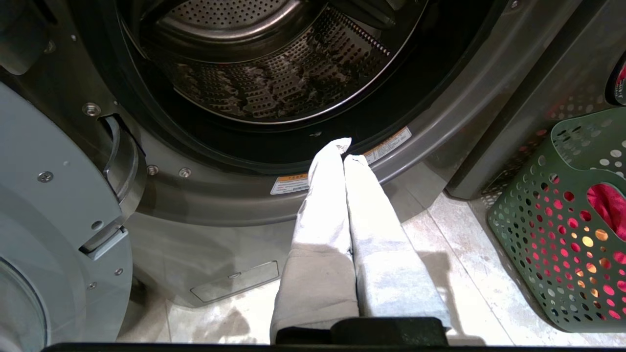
Which is farther out, point (26, 37) or point (544, 193)?
point (544, 193)

Camera-to-point (400, 43) range?
51.8cm

which is deeper point (425, 154) or point (530, 132)
point (530, 132)

Find the real distance, not the image one, between point (26, 37) and point (530, 132).
77.6cm

Could you figure out which of point (528, 22) and point (590, 148) is farther away?
point (590, 148)

How far is point (400, 43) to point (590, 148)?
52.6cm

I want to know how far point (544, 193) is from point (425, 154).
31.3cm

